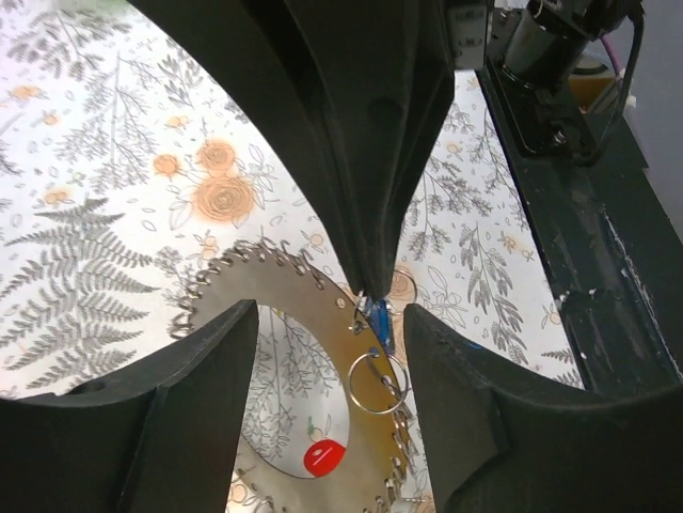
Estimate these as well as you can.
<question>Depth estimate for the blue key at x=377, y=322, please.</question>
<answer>15.8 cm</answer>
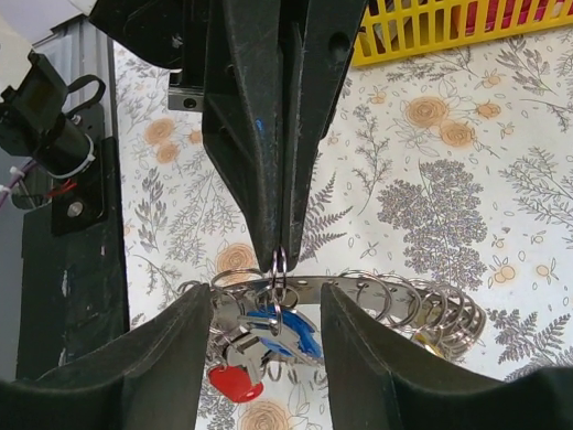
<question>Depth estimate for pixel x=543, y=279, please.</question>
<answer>33.0 cm</answer>
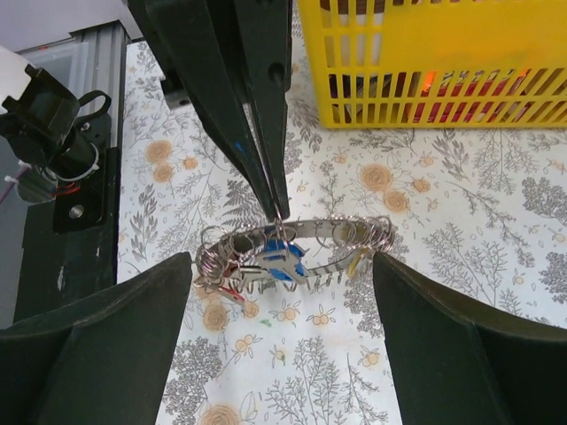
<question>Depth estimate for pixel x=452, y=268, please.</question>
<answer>37.7 cm</answer>
